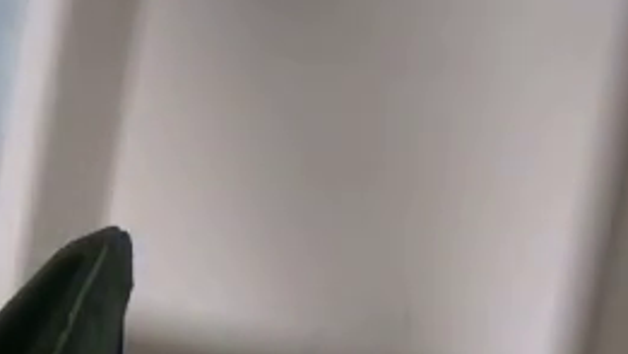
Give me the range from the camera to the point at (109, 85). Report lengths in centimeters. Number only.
44.9

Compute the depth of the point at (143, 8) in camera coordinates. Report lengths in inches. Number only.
19.0

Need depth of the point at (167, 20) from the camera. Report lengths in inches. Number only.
19.2

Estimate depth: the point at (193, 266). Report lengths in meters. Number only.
0.494

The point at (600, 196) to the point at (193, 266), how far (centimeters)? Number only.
26.2

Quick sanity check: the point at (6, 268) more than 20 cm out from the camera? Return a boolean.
true

